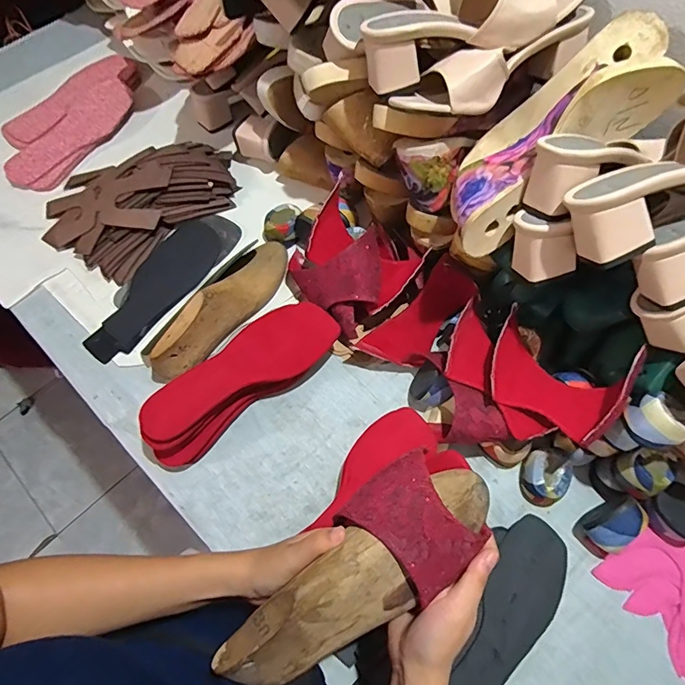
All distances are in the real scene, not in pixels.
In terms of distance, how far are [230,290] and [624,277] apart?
44.5 cm

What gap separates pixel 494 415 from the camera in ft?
1.67

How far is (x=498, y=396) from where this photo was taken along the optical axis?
503 mm

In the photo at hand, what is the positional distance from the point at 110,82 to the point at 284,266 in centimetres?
50.6

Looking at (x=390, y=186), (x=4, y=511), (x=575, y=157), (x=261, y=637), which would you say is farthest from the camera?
(x=4, y=511)

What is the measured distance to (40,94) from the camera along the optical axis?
83.9 centimetres

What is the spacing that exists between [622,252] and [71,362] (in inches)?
25.58

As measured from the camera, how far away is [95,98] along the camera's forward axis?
79.6 centimetres

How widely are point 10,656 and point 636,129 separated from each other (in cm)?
65.1

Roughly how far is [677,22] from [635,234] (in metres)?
0.26

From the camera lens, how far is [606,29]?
456 mm

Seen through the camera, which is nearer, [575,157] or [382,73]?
[575,157]

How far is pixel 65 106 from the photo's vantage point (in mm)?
786

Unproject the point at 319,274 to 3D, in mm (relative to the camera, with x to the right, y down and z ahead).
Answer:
(-29, -86, 585)

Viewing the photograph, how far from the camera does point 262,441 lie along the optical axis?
57.3 cm

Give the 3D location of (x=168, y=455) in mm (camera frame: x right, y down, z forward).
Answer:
(-202, 132, 529)

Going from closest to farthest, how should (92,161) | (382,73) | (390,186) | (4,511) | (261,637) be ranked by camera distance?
(261,637) < (382,73) < (390,186) < (92,161) < (4,511)

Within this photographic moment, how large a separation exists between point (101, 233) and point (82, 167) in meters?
0.19

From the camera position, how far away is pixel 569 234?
423 millimetres

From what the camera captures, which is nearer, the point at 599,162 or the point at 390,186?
the point at 599,162

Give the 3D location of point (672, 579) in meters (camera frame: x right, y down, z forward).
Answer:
(0.362, 0.260, 0.491)

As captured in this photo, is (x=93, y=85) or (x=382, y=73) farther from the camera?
(x=93, y=85)

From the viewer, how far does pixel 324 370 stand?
23.96 inches
